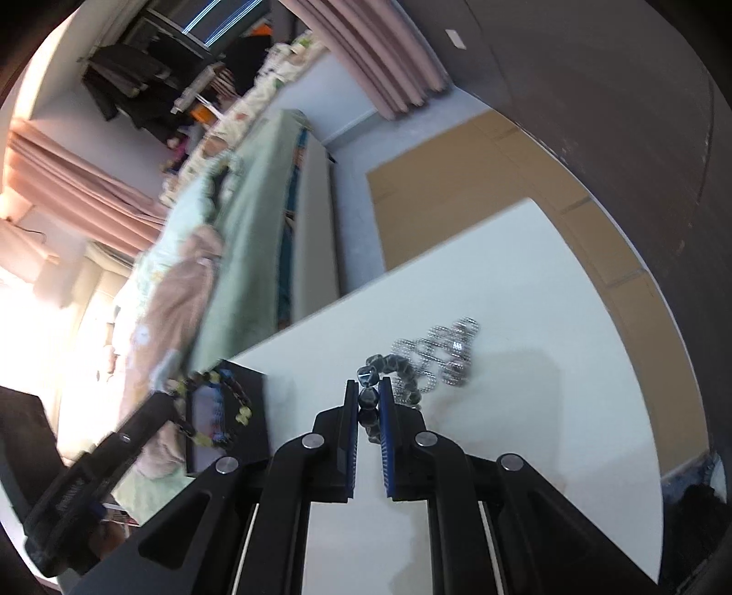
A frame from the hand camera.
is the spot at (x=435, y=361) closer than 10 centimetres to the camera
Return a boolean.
false
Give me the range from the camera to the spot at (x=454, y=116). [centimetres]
102.0 centimetres
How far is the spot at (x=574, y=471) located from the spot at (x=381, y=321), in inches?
7.5 inches
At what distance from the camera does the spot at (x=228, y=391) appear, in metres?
0.251 metres
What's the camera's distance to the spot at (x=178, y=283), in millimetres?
531 millimetres
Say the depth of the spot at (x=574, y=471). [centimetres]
11.0 centimetres
